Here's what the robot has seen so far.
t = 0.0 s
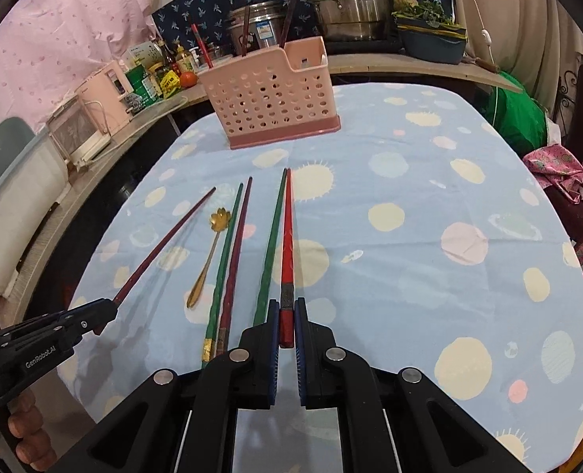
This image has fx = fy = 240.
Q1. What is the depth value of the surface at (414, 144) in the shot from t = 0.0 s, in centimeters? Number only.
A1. 28.0

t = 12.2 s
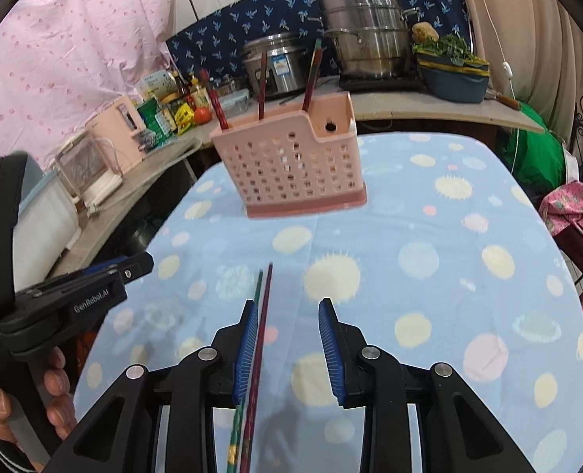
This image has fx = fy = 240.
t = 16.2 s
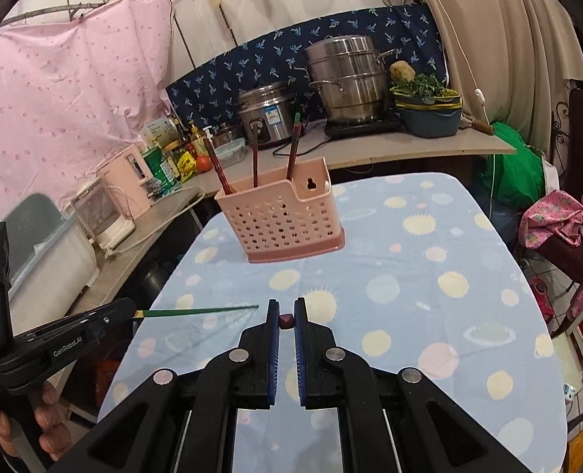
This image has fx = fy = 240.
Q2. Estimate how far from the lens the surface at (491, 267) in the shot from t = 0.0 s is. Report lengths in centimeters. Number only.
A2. 15.6

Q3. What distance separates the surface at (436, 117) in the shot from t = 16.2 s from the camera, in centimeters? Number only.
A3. 57.3

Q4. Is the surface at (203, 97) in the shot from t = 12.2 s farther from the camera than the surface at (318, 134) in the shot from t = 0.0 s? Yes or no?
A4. yes

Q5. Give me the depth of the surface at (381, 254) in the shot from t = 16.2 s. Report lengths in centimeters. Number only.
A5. 36.8

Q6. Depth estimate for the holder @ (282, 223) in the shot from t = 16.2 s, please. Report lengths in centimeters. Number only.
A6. 39.5

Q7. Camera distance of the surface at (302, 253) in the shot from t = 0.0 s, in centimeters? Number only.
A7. 21.8

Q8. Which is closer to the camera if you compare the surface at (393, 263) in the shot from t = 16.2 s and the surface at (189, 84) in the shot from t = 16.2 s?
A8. surface at (393, 263) in the shot from t = 16.2 s

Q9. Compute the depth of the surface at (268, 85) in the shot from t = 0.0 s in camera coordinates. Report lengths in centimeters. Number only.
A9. 29.3

